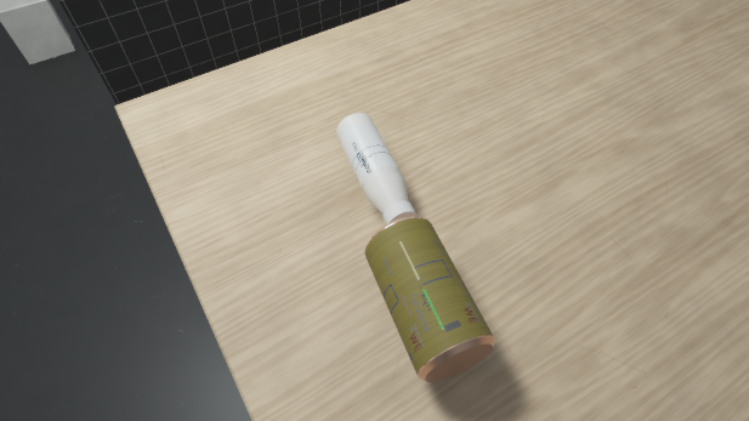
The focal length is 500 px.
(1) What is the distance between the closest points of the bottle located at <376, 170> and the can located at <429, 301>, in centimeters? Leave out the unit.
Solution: 2.1
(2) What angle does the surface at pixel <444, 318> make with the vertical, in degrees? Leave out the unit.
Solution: 84
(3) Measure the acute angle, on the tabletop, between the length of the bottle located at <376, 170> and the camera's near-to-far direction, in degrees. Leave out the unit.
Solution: 21
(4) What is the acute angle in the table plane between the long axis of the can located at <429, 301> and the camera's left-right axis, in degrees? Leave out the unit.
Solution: 69
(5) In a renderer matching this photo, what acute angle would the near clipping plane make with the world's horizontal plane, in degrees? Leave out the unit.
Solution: 35
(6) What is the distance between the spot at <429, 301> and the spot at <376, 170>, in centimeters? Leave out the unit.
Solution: 15.6
